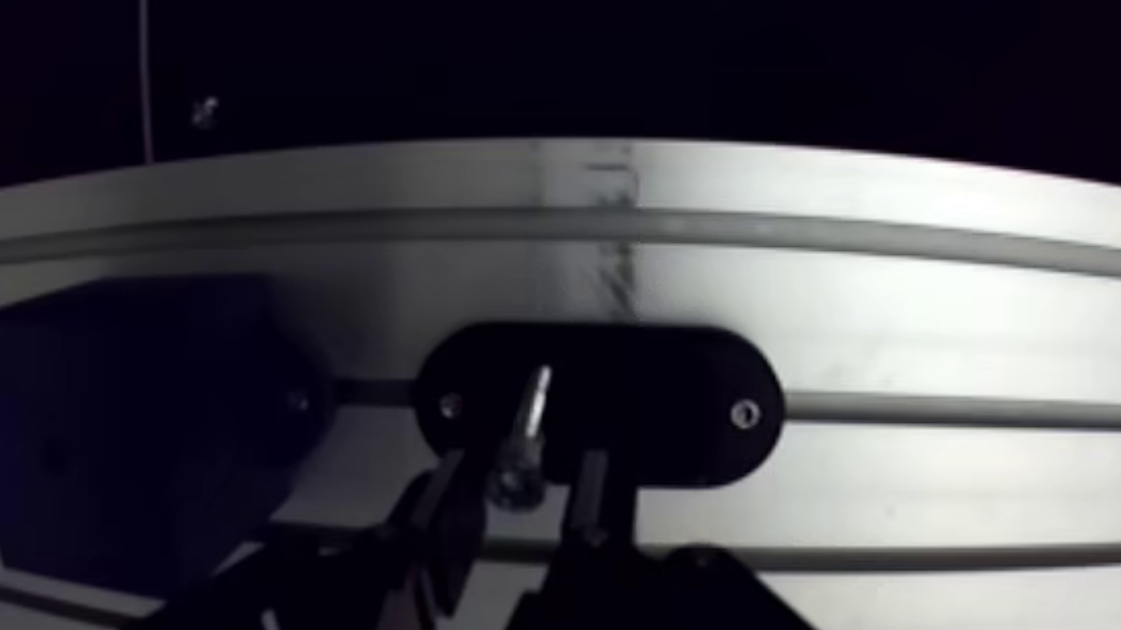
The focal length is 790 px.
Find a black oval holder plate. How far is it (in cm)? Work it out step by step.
Pixel: (655, 387)
Endpoints: (411, 396), (783, 411)
Size in the image = √((783 − 411)² + (411 − 396)²) = 372 px
Real size ≈ 10.5 cm
Distance from the camera = focal length × real size ÷ size in the image = 790 × 10.5 ÷ 372 = 22.3 cm
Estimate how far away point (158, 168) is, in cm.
20.4
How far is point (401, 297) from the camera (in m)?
0.22
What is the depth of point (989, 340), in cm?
22.0
